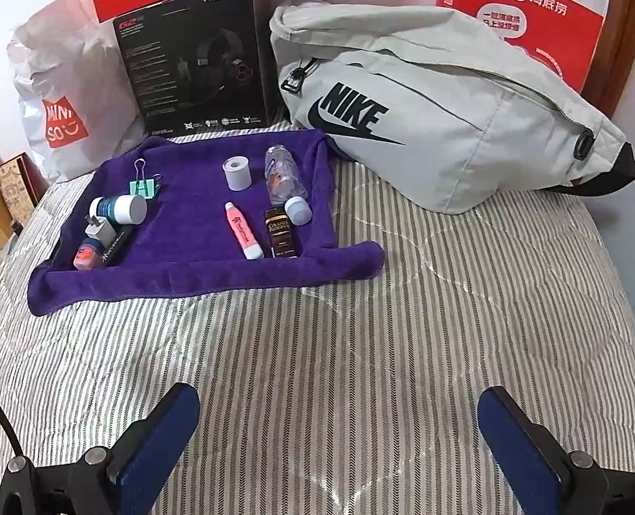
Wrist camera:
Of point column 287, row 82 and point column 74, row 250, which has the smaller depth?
point column 74, row 250
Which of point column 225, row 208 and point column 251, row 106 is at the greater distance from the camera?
point column 251, row 106
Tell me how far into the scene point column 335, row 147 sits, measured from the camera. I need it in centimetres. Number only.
38.5
